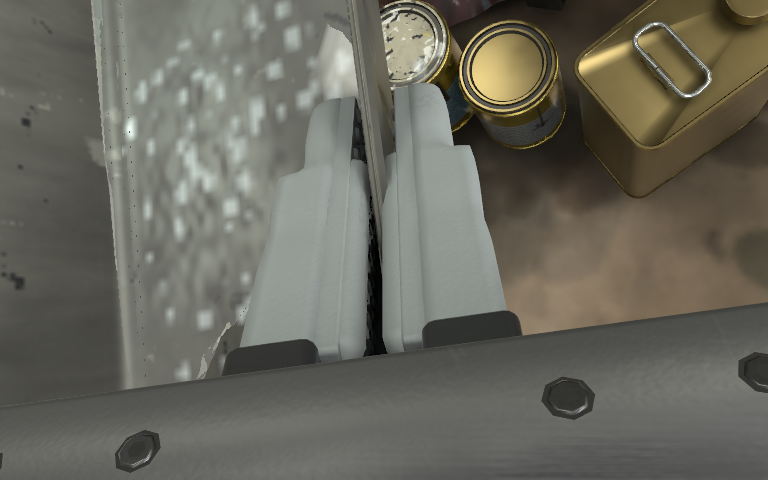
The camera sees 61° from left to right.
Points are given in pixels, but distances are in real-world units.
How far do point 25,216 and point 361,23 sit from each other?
0.118 m

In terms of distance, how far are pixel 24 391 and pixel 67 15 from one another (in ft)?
0.382

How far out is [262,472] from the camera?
61 millimetres

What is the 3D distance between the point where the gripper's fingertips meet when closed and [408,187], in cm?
4.3

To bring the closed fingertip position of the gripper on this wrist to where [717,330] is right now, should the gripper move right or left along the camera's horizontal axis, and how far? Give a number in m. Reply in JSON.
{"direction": "right", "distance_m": 0.032}

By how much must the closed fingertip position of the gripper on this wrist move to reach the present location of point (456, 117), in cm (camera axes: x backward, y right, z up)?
(-54.4, 7.7, 10.9)

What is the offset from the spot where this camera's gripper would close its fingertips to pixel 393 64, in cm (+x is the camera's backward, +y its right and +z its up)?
(-45.1, 0.8, 14.1)

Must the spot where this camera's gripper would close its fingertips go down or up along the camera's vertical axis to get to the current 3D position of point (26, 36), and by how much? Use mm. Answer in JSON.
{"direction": "up", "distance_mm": 38}

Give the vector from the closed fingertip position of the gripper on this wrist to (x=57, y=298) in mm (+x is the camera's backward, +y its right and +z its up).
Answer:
(-30, -92, -39)

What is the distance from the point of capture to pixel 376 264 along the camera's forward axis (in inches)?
5.09

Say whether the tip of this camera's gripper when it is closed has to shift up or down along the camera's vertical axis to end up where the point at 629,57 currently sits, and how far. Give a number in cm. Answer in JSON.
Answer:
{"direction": "up", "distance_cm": 11.5}

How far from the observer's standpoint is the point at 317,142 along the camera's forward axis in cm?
12.9

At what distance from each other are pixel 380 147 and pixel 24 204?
11.9 centimetres

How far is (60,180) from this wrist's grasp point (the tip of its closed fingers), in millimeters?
103

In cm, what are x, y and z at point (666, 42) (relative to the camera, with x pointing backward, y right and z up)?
(-48.0, 21.0, 14.7)

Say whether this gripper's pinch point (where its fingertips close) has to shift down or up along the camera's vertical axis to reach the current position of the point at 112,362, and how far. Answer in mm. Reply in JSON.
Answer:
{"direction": "down", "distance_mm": 58}

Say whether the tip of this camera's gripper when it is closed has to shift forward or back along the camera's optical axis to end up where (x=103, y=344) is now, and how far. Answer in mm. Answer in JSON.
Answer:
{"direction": "forward", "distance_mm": 37}

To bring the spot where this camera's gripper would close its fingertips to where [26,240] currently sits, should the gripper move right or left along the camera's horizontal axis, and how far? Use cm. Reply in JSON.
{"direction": "left", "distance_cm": 9.9}

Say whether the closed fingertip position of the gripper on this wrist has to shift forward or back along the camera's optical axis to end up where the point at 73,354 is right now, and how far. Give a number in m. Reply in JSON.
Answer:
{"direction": "forward", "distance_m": 0.030}

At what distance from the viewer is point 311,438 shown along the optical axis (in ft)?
0.206
